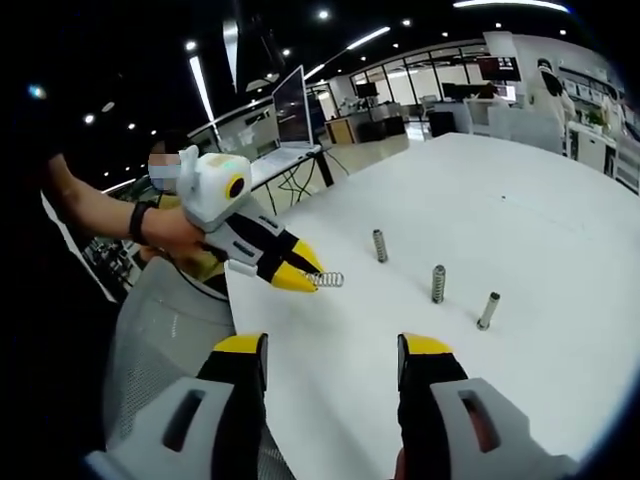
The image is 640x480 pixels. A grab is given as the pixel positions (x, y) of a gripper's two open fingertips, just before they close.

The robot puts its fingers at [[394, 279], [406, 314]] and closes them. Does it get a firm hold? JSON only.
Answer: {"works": false, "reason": "misses"}

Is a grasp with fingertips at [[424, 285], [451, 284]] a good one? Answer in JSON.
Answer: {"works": true}

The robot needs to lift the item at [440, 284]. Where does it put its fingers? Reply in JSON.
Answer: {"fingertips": [[430, 271], [446, 304]]}

